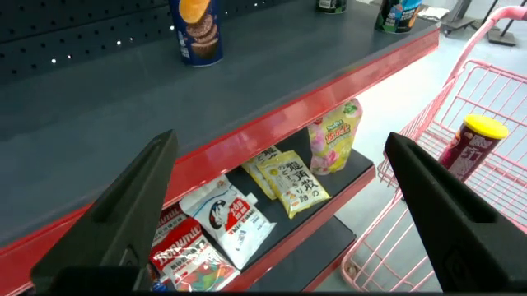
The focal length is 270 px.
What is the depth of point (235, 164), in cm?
31.5
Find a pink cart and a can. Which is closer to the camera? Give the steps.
Pink cart: pixel (384, 265), depth ≈ 104.3 cm
Can: pixel (482, 131), depth ≈ 47.3 cm
Compare the depths: 47.3 < 104.3
Answer: can
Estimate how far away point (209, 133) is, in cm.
29.9
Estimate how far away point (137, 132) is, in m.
0.307
